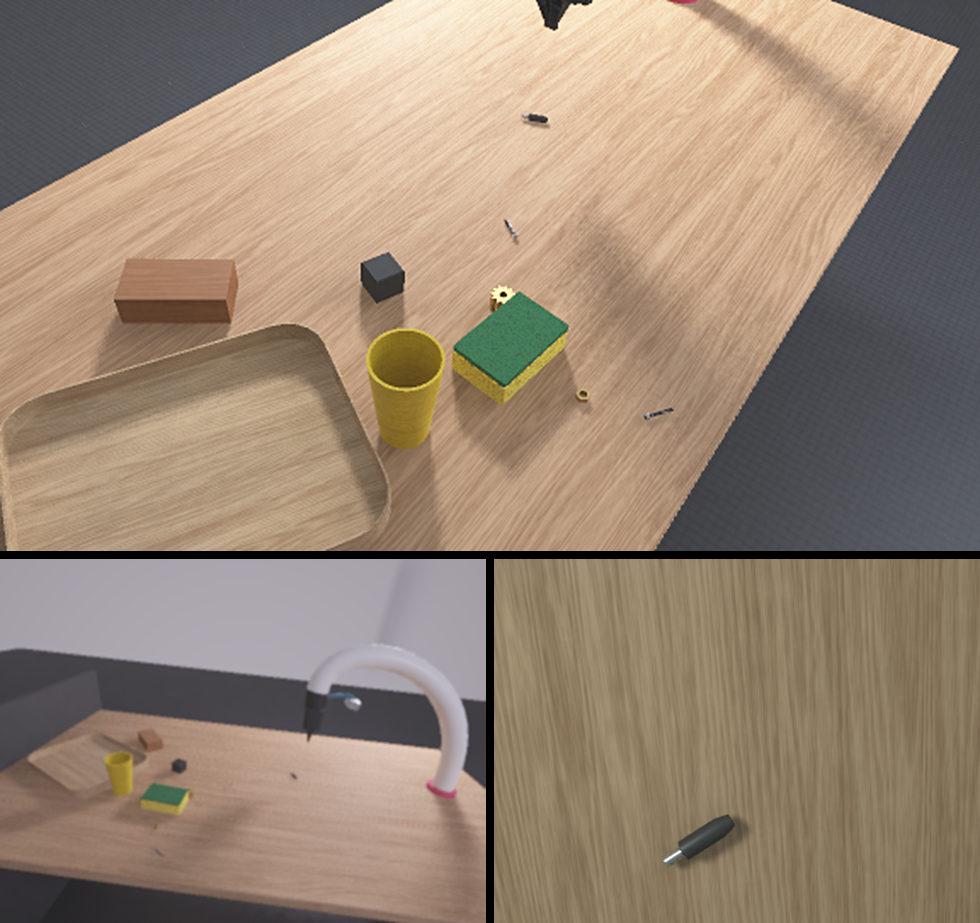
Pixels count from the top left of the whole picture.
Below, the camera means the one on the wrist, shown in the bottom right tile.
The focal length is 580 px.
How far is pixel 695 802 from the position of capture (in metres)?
0.285

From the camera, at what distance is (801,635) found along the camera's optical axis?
0.891 feet

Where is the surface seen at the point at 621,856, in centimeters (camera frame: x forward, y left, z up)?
(28.6, 5.8, -5.8)

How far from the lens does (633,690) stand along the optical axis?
26.5 cm

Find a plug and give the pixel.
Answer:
(701, 840)

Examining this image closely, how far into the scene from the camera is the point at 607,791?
27.6cm

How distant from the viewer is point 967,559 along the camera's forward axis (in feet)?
0.903

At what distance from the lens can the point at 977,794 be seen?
0.310m

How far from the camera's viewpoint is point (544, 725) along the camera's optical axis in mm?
262

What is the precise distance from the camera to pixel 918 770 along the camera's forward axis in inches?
11.83
